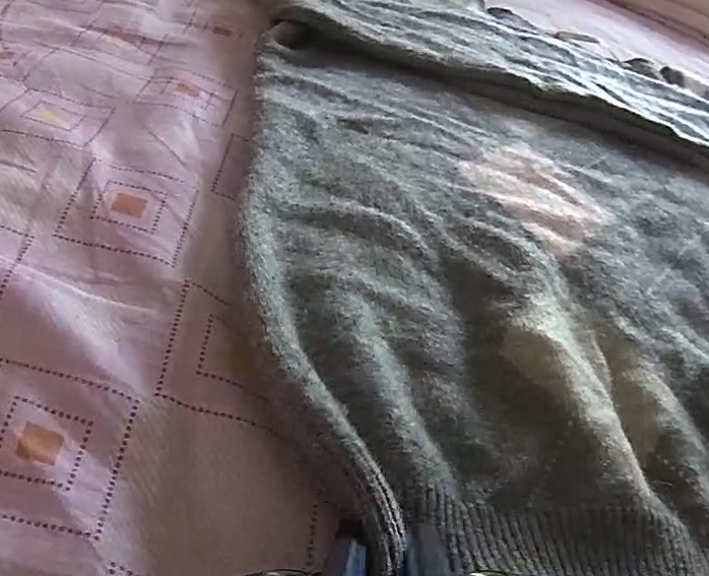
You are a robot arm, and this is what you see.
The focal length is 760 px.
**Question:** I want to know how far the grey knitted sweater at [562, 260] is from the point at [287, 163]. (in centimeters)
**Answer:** approximately 9.6 centimeters

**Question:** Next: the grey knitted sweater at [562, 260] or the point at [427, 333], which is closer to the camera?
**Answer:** the point at [427, 333]

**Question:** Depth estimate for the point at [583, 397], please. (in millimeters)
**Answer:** approximately 188 millimeters

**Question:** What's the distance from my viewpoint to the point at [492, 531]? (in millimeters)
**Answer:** approximately 157 millimeters

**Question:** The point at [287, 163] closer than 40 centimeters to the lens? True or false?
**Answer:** true

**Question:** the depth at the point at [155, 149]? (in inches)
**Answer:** approximately 9.1 inches

